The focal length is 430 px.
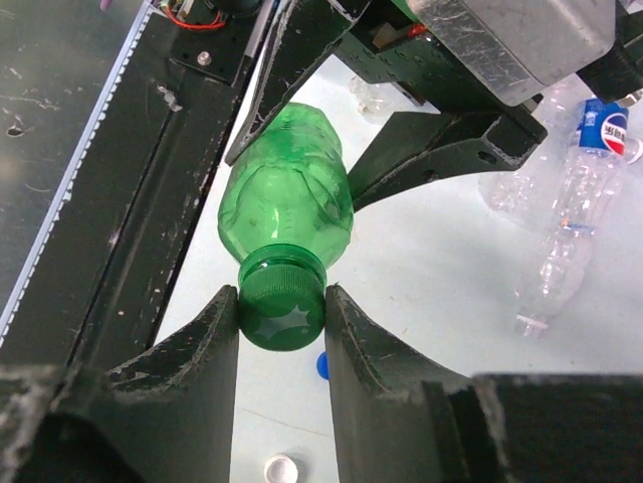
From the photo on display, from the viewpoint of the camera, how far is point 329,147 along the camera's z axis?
0.213 meters

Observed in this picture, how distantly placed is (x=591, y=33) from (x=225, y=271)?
37.5 centimetres

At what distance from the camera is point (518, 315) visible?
502mm

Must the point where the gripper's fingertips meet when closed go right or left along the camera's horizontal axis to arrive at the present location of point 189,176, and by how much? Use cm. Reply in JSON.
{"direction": "left", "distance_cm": 12.1}

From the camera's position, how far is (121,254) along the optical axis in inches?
15.75

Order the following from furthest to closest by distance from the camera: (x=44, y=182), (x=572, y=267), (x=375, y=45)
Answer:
(x=572, y=267) → (x=44, y=182) → (x=375, y=45)

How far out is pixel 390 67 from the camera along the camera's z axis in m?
0.192

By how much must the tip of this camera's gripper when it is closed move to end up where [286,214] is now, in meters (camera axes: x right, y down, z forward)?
(0.000, -0.029, 0.022)

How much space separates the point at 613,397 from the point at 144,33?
1.674 feet

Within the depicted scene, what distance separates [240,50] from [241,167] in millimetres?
324

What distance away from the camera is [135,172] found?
41.4 centimetres

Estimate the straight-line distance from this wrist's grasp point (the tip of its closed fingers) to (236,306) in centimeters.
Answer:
1.9

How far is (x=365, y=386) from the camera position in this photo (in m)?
0.071

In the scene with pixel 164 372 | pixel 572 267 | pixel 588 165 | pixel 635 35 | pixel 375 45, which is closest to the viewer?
pixel 164 372

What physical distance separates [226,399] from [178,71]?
417 mm

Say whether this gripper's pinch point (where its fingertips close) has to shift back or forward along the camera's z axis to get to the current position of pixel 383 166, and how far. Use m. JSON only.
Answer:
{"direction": "forward", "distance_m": 0.066}

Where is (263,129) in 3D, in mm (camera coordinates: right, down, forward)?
(-28, -53, 204)

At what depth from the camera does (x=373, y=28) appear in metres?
0.181

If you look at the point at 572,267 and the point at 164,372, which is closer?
the point at 164,372

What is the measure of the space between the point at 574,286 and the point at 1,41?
638mm

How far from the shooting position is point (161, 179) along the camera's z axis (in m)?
0.422

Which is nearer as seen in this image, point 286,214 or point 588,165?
point 286,214

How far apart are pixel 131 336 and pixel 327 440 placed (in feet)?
0.711

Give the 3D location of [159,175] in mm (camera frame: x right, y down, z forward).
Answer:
(-164, -66, 422)

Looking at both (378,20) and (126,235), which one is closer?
(378,20)

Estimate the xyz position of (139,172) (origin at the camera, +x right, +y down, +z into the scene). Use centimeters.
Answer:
(-18.2, -6.9, 41.6)

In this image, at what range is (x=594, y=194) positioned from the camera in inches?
20.10
